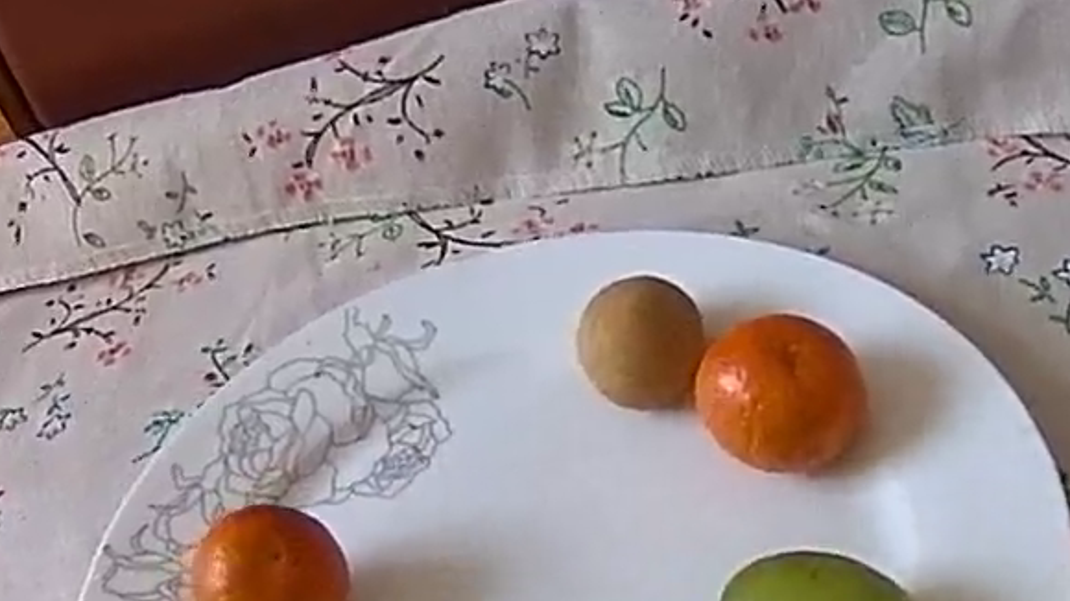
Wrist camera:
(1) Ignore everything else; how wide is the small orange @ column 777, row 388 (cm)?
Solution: approx. 3.4 centimeters
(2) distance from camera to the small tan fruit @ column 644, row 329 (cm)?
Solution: approx. 29.3 centimeters
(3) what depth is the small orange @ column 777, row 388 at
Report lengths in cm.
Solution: approx. 26.9 centimeters
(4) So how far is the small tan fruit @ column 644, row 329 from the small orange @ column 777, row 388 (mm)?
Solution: approx. 38 millimeters
